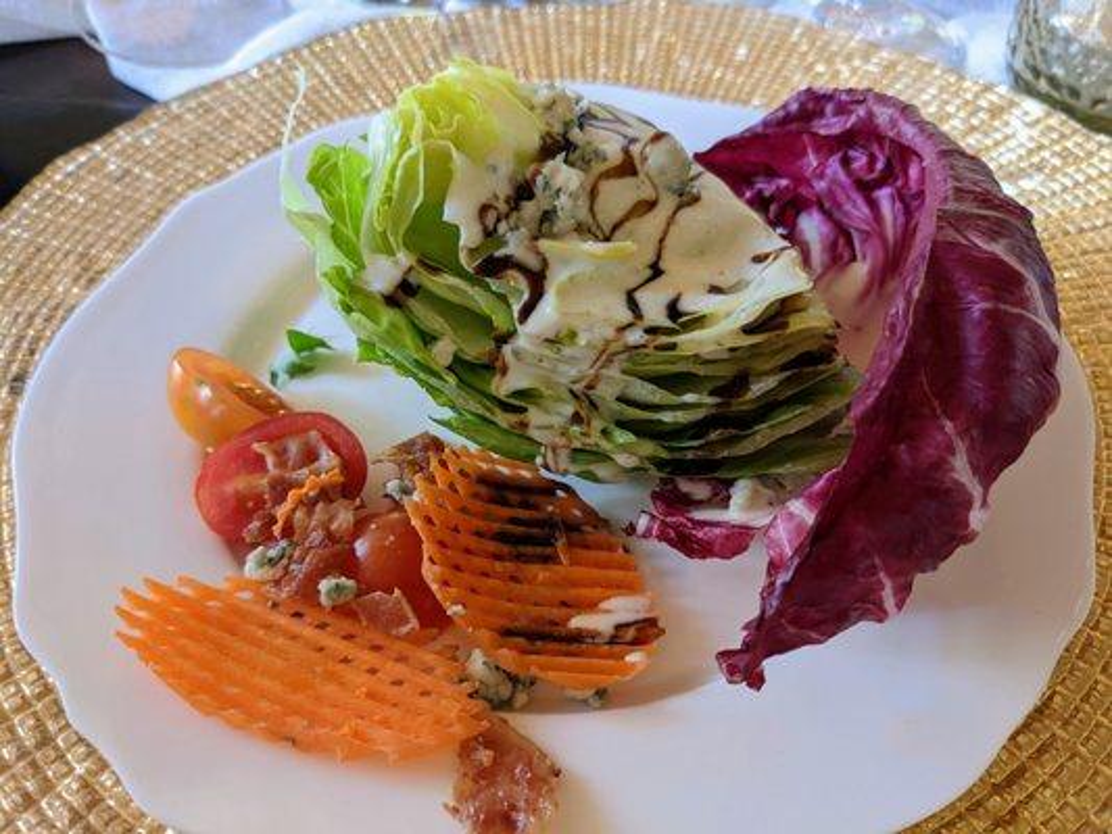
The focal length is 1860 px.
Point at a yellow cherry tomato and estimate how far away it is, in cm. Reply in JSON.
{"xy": [215, 397], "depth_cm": 42.3}
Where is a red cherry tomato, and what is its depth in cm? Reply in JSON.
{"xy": [249, 468], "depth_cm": 41.3}
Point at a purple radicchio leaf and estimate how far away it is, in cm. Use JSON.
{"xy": [914, 345], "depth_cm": 36.1}
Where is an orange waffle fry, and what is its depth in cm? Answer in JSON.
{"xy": [297, 670], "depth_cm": 37.4}
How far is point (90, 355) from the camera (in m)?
0.440
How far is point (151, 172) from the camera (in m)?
0.507
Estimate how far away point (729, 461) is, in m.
0.408
